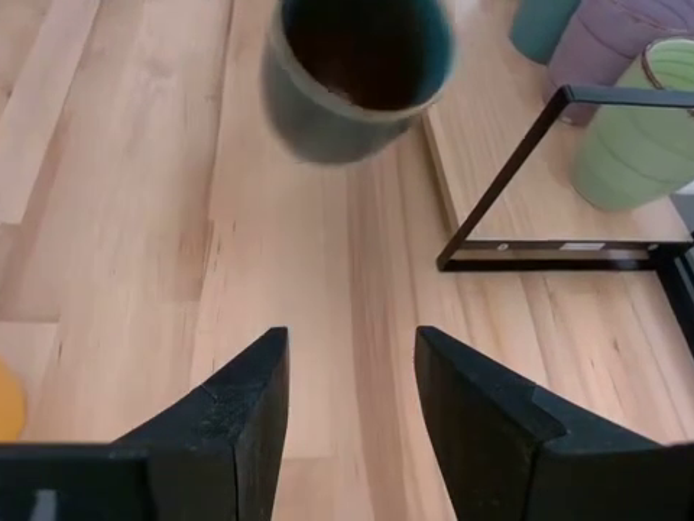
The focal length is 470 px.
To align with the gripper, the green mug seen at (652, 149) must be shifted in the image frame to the left.
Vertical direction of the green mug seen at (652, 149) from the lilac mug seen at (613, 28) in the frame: down
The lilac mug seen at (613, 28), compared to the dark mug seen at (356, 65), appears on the right side in the image.
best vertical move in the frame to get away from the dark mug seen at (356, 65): down
